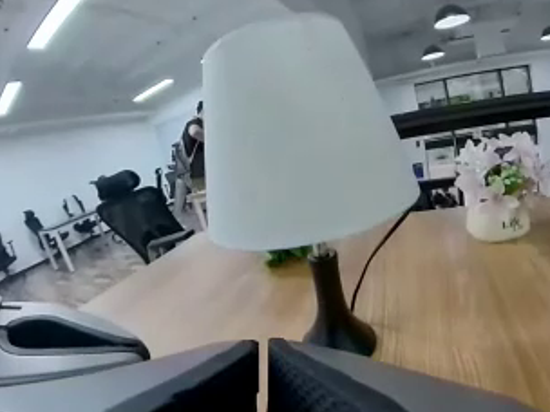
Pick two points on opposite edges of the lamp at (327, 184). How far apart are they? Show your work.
True span ≈ 17.7 cm
Endpoints: (206, 189), (414, 181)
Apparent span = sqrt((414 - 206)^2 + (189 - 181)^2) = 208 px
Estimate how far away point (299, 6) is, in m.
2.20
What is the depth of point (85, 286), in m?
3.22
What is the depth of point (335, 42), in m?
0.20
